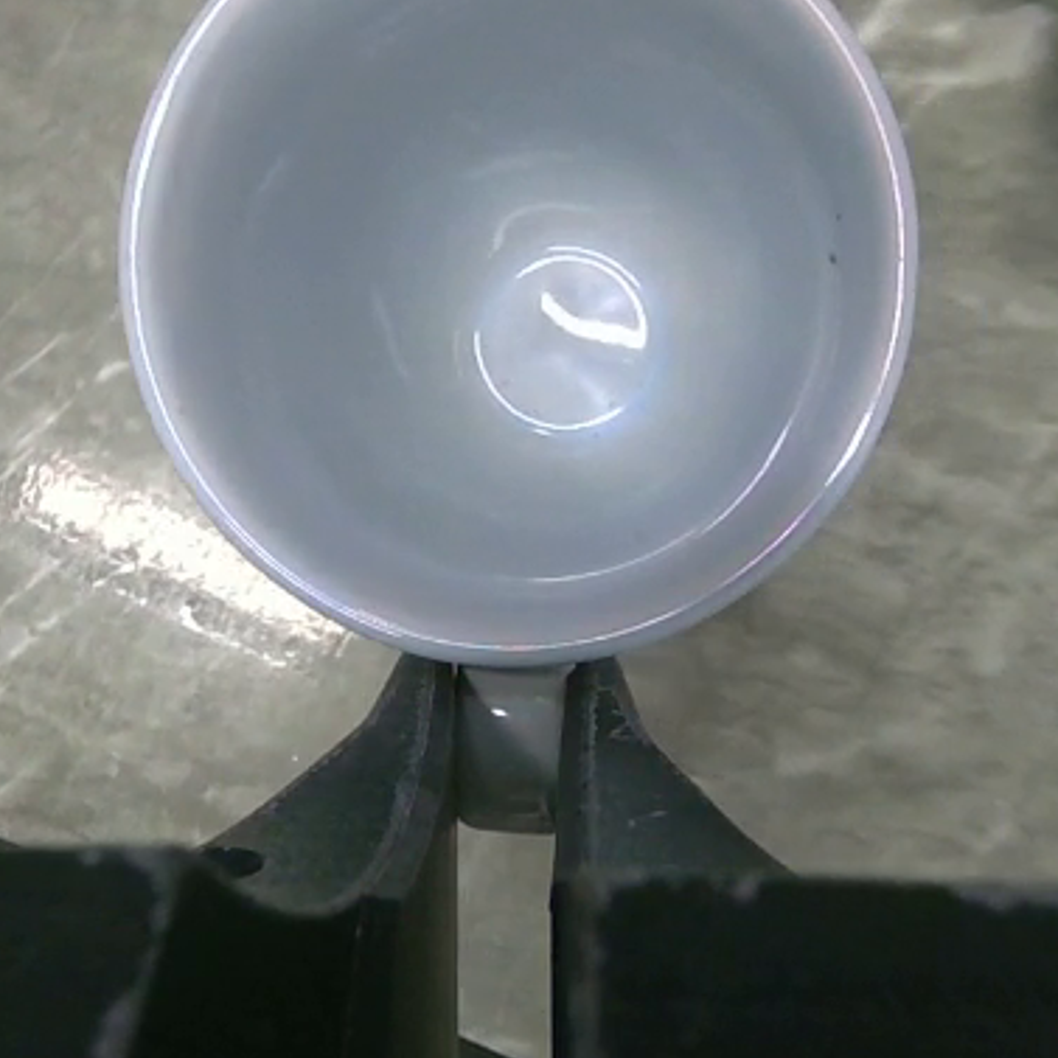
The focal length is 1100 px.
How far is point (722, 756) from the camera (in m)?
0.253
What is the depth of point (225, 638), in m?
0.244
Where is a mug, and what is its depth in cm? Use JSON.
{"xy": [517, 262], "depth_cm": 14.1}
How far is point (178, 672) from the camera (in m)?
0.244
